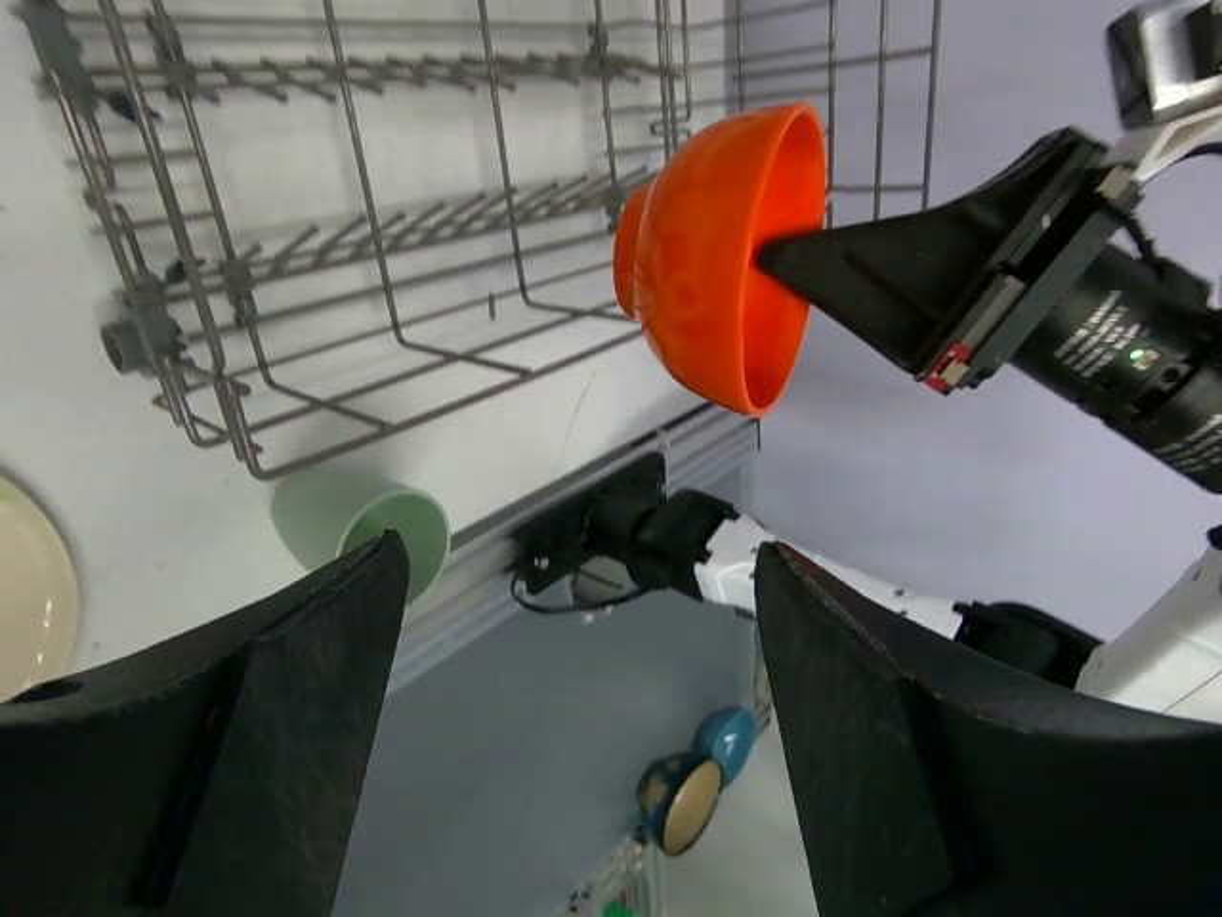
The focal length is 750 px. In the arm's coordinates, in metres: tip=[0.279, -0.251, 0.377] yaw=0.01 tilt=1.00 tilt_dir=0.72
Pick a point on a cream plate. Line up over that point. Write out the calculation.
Cream plate: pixel (41, 600)
Spot straight below the gripper: (59, 354)
Gap right in the picture ≈ -0.031 m
Gap up in the picture ≈ -0.127 m
Picture right, in the arm's axes = (cos(yaw), sin(yaw)) = (cos(0.01), sin(0.01)) = (1.000, 0.010)
Picture up, in the arm's axes = (-sin(yaw), cos(yaw)) = (-0.010, 1.000)
Move = gap right × picture right + gap up × picture up = -0.031 × (1.000, 0.010) + (-0.127) × (-0.010, 1.000) = (-0.030, -0.127) m
New position = tip + move = (0.279, -0.251) + (-0.030, -0.127) = (0.249, -0.378) m
Distance to move = √((-0.030)² + (-0.127)²) = 0.130 m
Lined up before the move (within 0.02 m)? 0.130 ≥ 0.02, so no
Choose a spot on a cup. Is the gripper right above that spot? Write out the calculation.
Cup: pixel (329, 511)
Spot straight below the gripper: (59, 354)
Gap right in the picture ≈ 0.098 m
Gap up in the picture ≈ -0.094 m
Picture right, in the arm's axes = (cos(yaw), sin(yaw)) = (cos(0.01), sin(0.01)) = (1.000, 0.010)
Picture up, in the arm's axes = (-sin(yaw), cos(yaw)) = (-0.010, 1.000)
Move = gap right × picture right + gap up × picture up = 0.098 × (1.000, 0.010) + (-0.094) × (-0.010, 1.000) = (0.099, -0.093) m
New position = tip + move = (0.279, -0.251) + (0.099, -0.093) = (0.378, -0.344) m
Distance to move = √(0.099² + (-0.093)²) = 0.136 m
Lined up (within 0.02 m)? 0.136 ≥ 0.02, so no
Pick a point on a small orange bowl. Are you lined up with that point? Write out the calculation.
Small orange bowl: pixel (745, 182)
Spot straight below the gripper: (59, 354)
Gap right in the picture ≈ 0.109 m
Gap up in the picture ≈ 0.076 m
Picture right, in the arm's axes = (cos(yaw), sin(yaw)) = (cos(0.01), sin(0.01)) = (1.000, 0.010)
Picture up, in the arm's axes = (-sin(yaw), cos(yaw)) = (-0.010, 1.000)
Move = gap right × picture right + gap up × picture up = 0.109 × (1.000, 0.010) + 0.076 × (-0.010, 1.000) = (0.108, 0.077) m
New position = tip + move = (0.279, -0.251) + (0.108, 0.077) = (0.387, -0.174) m
Distance to move = √(0.108² + 0.077²) = 0.133 m
Lined up (within 0.02 m)? 0.133 ≥ 0.02, so no
